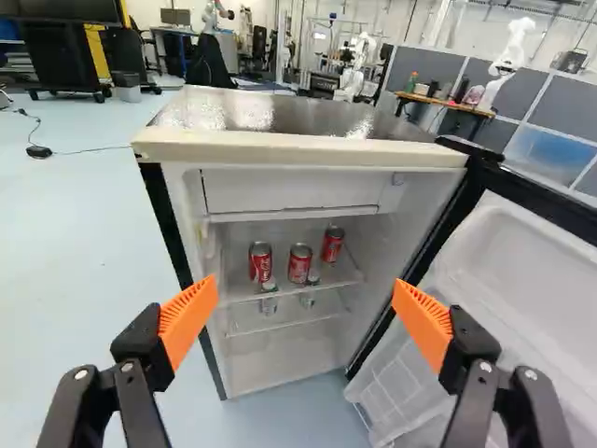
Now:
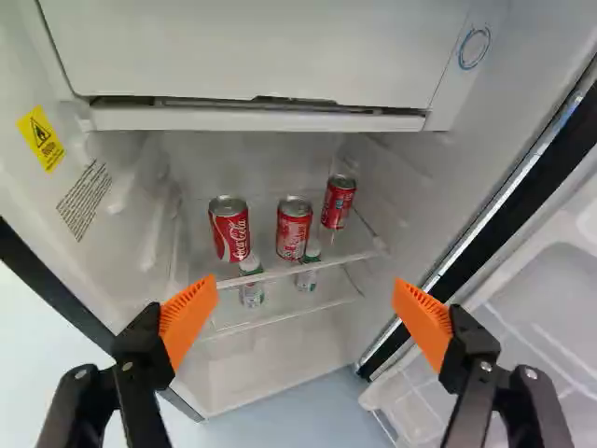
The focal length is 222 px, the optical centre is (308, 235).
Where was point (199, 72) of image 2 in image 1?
[260, 202]
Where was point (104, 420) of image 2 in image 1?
on the gripper
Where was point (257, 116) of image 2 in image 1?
[284, 214]
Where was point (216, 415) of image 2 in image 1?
[236, 397]
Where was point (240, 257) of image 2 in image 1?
[264, 280]
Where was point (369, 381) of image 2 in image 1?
[351, 379]
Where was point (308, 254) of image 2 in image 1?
[309, 279]
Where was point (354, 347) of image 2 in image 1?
[343, 352]
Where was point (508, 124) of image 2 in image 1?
[419, 217]
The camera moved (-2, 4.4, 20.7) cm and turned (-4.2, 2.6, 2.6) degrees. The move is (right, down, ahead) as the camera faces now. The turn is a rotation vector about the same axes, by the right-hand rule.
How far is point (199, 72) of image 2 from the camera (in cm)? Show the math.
Match in image 1: (260, 202)
Lens distortion: small
With the camera's turn undone = (260, 202) rotated by (4.2, -2.6, -2.6) degrees = (247, 187)
Shift in y = 187 - 72 = 115 px
Pixels from centre = 187 - 235 = -48 px
Depth = (focal length * move down - pixels from centre * move ahead) / shift = (222 * 4.4 - (-48) * 20.7) / 115 = (976.8 - (-993.6)) / 115 = 1970.4 / 115 = 17.1 cm
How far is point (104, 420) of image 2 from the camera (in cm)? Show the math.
Match in image 1: it moves with the camera, so can't triangulate
Estimated depth ~ 9.7 cm
